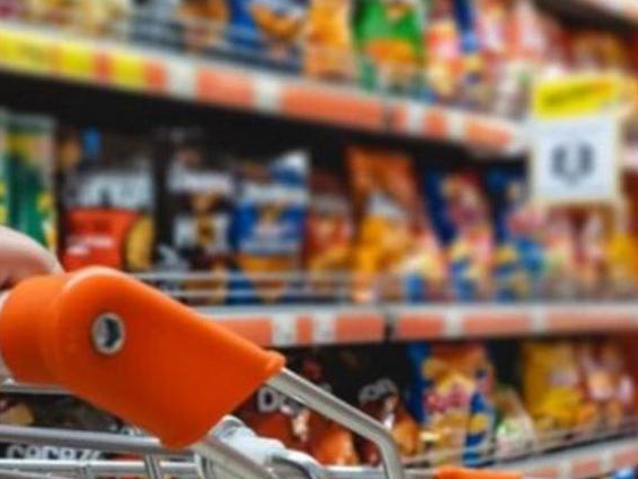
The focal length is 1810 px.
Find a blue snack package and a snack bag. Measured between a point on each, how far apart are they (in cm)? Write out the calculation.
Blue snack package: pixel (269, 224), depth ≈ 289.6 cm
Snack bag: pixel (198, 216), depth ≈ 276.3 cm
Difference in the image plane ≈ 10.4 cm
Depth difference = 289.6 − 276.3 = 13.3 cm
Straight-line distance = √(difference in the image plane² + depth difference²) = √(10.4² + 13.3²) = 16.9 cm
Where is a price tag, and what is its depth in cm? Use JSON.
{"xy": [576, 137], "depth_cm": 327.4}
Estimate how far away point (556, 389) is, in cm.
332.3
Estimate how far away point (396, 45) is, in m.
3.17
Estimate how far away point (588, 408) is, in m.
3.37
